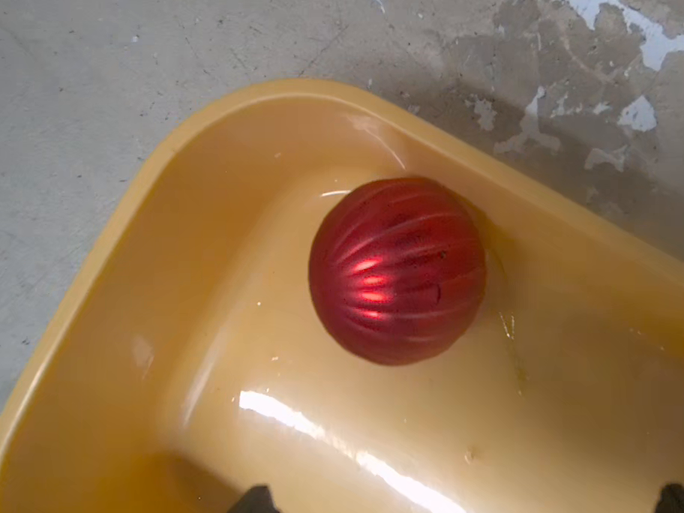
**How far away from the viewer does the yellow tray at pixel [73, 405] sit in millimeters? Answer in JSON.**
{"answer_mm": 168}

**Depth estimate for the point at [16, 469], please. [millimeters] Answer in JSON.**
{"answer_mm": 159}

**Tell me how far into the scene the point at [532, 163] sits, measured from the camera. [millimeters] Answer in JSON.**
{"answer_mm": 191}

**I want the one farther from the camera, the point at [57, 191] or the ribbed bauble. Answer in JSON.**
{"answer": "point at [57, 191]"}

